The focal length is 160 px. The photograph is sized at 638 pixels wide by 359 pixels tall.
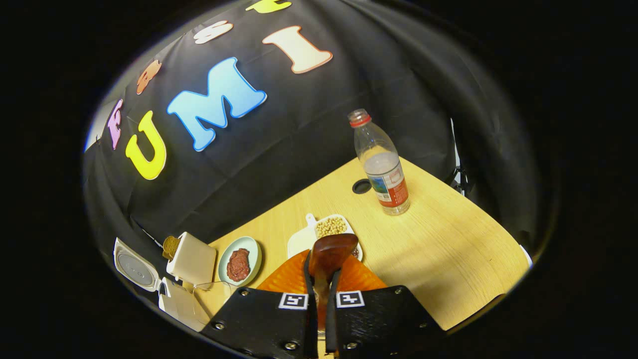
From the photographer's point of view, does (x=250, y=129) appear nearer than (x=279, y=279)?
No

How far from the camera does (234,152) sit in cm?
53.8

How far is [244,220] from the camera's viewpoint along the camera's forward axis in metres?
0.68

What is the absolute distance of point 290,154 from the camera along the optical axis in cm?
58.3

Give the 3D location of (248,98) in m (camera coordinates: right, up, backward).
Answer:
(-0.255, 0.338, -0.462)

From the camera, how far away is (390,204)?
0.25 meters

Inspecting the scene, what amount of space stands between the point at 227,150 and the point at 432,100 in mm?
822

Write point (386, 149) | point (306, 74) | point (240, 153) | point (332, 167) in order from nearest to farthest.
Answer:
1. point (386, 149)
2. point (306, 74)
3. point (240, 153)
4. point (332, 167)

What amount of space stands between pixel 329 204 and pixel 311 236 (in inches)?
4.27

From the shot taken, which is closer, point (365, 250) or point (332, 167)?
point (365, 250)

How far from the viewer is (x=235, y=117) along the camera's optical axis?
0.48m

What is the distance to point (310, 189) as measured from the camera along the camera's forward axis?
51.7 centimetres

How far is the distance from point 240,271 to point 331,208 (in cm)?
32.4

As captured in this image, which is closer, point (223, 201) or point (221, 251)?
point (221, 251)

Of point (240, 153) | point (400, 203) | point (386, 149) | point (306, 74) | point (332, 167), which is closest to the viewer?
point (386, 149)

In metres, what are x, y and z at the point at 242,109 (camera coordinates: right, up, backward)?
(-0.278, 0.295, -0.475)

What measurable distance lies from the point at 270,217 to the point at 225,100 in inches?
20.13

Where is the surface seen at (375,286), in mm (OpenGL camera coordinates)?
(34, -73, -76)

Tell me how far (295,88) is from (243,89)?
0.628ft

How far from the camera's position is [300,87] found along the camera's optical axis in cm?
47.2

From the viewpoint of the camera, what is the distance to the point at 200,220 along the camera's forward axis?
24.52 inches

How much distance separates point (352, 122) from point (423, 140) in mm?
507

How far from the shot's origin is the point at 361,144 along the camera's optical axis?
21.1 centimetres
